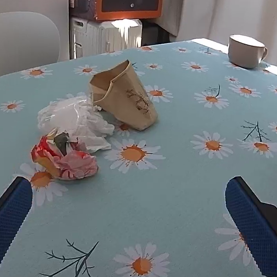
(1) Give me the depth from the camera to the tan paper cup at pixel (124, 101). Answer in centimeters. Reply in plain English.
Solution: The tan paper cup at pixel (124, 101) lies at roughly 29.7 cm from the camera.
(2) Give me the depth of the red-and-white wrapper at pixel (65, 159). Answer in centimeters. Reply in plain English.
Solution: The red-and-white wrapper at pixel (65, 159) lies at roughly 20.9 cm from the camera.
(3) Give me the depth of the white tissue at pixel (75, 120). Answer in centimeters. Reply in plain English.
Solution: The white tissue at pixel (75, 120) lies at roughly 25.9 cm from the camera.
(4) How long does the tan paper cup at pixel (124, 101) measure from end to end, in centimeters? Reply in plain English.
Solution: The length of the tan paper cup at pixel (124, 101) is about 8.7 cm.
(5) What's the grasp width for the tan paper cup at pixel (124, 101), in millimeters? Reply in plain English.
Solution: The width across the tan paper cup at pixel (124, 101) works out to 58 mm.
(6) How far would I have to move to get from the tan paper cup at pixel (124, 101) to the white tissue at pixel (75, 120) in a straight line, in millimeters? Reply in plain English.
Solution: The distance from the tan paper cup at pixel (124, 101) to the white tissue at pixel (75, 120) is 69 mm.
